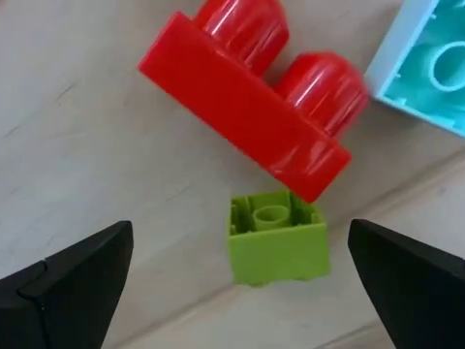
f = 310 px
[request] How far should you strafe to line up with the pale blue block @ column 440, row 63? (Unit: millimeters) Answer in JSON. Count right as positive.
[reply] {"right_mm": 55}
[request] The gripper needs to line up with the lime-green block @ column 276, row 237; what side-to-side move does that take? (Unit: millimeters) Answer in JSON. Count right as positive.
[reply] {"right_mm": 9}
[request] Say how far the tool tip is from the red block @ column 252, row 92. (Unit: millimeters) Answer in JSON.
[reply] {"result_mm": 49}
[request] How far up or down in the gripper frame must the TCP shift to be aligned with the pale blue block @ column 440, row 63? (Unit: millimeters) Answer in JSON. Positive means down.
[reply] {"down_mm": -56}
